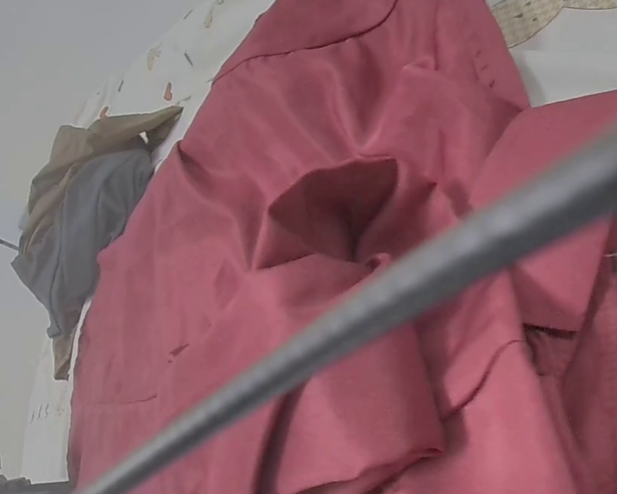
1. If you measured straight from pixel (353, 425) to pixel (387, 404) with a ruler, what would you get?
About 10 mm
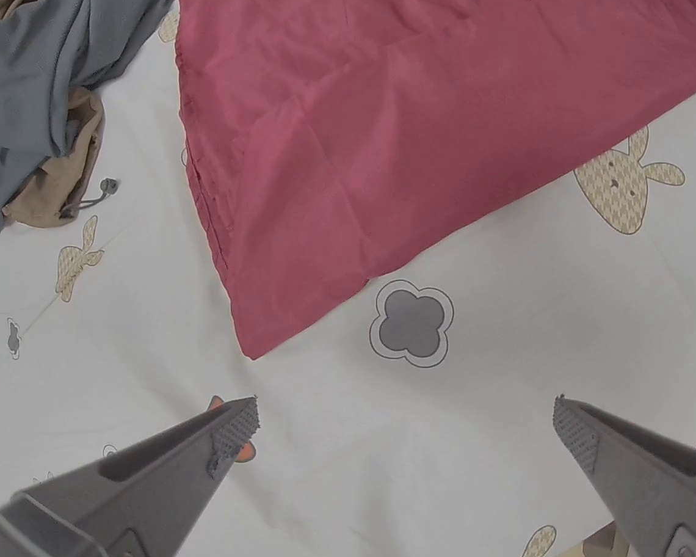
2. If you measured straight from pixel (492, 35) to pixel (466, 402) with a ruler, what would you get?
About 232 mm
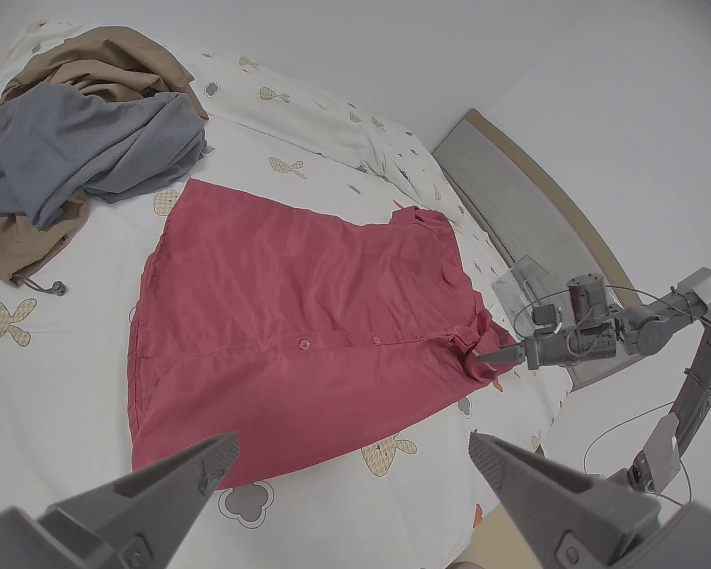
3. If you measured straight from pixel (231, 221) to pixel (199, 226) with a ruler, what would you get?
About 43 mm
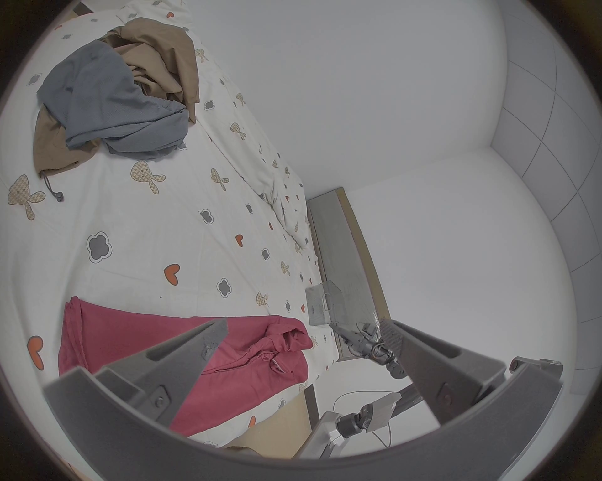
4. If you measured straight from pixel (447, 271) to pixel (436, 233) with a ruler, what would you get?
About 355 mm
